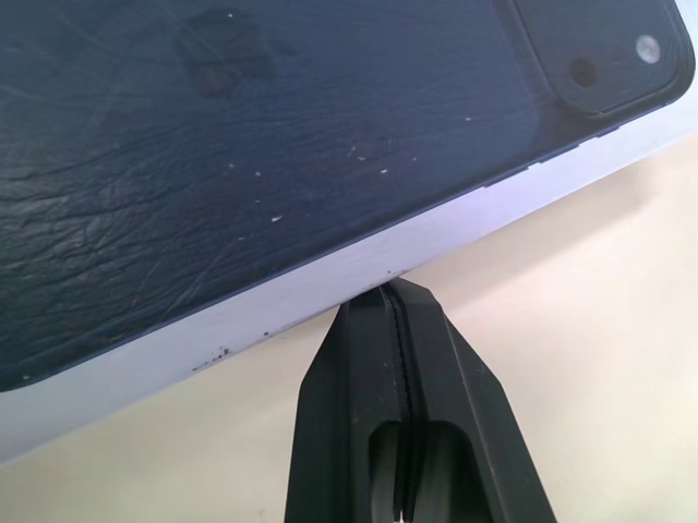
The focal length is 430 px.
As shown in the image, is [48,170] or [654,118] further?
[654,118]

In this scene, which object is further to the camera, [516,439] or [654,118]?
[654,118]

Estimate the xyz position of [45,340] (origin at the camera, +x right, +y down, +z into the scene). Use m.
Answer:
(-0.046, 0.012, 0.066)

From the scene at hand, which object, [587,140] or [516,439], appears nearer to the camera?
[516,439]

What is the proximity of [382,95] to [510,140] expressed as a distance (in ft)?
0.094

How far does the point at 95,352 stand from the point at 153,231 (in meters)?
0.021

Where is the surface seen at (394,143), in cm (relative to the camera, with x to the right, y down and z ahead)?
(1.0, -2.3, 8.3)

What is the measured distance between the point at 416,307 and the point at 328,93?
0.143ft

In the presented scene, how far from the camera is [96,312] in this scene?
0.068 metres

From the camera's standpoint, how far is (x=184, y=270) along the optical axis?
0.234 ft

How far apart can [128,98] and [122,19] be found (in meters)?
0.014

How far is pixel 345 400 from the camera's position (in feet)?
0.202

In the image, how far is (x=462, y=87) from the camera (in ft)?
0.289

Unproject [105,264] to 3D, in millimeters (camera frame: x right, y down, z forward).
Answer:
(-38, 0, 69)

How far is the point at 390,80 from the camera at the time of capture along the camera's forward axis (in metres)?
0.084

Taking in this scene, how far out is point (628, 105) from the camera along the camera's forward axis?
0.324 ft

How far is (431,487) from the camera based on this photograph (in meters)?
0.063

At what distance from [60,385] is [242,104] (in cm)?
5.5

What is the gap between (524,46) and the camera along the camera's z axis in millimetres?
93

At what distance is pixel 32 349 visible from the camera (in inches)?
2.56

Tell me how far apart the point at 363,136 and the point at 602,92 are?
5.9cm
